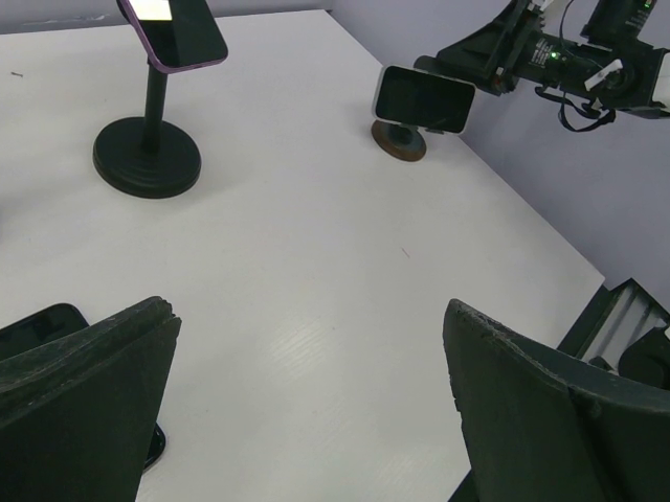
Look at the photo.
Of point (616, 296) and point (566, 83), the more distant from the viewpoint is point (616, 296).
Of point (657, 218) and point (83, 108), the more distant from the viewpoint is point (657, 218).
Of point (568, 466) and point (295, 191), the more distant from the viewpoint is point (295, 191).
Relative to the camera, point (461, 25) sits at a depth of 76.1 centimeters.
